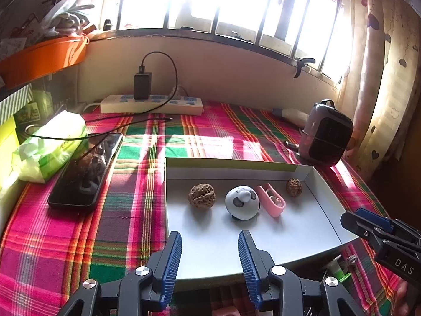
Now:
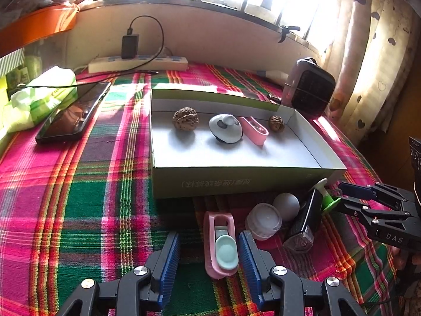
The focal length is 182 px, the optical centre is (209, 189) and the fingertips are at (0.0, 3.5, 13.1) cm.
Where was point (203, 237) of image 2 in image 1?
out of view
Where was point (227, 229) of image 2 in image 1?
out of view
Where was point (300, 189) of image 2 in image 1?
[313, 265]
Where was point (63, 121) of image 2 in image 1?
[75, 187]
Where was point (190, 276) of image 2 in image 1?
out of view
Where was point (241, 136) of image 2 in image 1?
[258, 209]
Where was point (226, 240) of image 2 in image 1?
out of view
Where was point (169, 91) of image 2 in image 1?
[183, 159]
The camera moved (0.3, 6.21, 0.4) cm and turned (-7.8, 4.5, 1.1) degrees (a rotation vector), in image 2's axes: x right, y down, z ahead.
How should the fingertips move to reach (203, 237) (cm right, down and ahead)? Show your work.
In image 1: out of view, so can't triangulate
Estimated depth ≈ 13.4 cm
Right of the camera = (x − centre x) × depth ÷ focal length = (203 − 209) × 13.4 ÷ 182 = -0.4 cm
Down from the camera = (y − centre y) × depth ÷ focal length = (237 − 189) × 13.4 ÷ 182 = 3.5 cm
From the fingertips = (right, down, depth) − fingertips = (-0.4, 3.5, 13.4) − (0.0, 3.5, 13.1) = (-0.4, 0.0, 0.3) cm
Between the fingers? yes
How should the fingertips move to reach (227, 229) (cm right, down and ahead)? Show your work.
In image 1: out of view, so can't triangulate
Estimated depth ≈ 12.5 cm
Right of the camera = (x − centre x) × depth ÷ focal length = (227 − 209) × 12.5 ÷ 182 = 1.2 cm
Down from the camera = (y − centre y) × depth ÷ focal length = (229 − 189) × 12.5 ÷ 182 = 2.7 cm
From the fingertips = (right, down, depth) − fingertips = (1.2, 2.7, 12.5) − (0.0, 3.5, 13.1) = (1.2, -0.8, -0.6) cm
Between the fingers? yes
